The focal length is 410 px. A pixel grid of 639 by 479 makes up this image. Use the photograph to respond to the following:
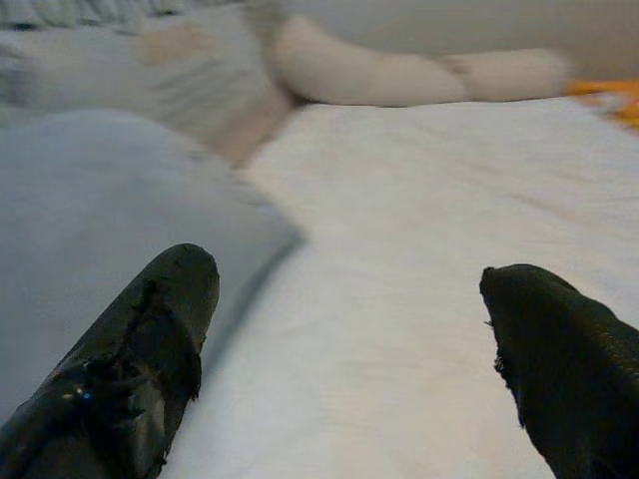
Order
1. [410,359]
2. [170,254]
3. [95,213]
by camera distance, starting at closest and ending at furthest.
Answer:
[170,254]
[95,213]
[410,359]

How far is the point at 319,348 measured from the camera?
13.36 inches

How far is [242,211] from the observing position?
383mm

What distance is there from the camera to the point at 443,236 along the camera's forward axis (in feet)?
1.579

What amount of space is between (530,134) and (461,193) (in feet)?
1.082

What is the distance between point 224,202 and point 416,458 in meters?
0.252

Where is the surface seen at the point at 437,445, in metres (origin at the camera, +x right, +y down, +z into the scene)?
(0.076, 0.137, 0.264)

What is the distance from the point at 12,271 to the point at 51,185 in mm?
70

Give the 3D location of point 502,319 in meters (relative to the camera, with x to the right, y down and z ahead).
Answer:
(0.041, 0.019, 0.092)

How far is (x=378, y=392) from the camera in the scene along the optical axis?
0.300 metres

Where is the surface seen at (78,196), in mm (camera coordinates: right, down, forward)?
(-160, -26, 266)

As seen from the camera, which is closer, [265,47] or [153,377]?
[153,377]

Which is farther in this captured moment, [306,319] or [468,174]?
[468,174]

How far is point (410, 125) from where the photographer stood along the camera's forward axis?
2.755ft

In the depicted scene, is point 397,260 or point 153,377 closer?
point 153,377

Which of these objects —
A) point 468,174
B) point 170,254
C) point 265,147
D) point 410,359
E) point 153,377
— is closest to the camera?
point 153,377

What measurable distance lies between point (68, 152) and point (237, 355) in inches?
7.81

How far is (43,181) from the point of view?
26.0 centimetres

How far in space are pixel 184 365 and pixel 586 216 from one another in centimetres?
56.4

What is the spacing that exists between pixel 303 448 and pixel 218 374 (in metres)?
0.093

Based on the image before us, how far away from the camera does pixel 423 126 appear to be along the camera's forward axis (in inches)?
32.94

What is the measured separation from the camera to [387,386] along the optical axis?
0.304 metres

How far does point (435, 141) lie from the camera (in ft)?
2.557
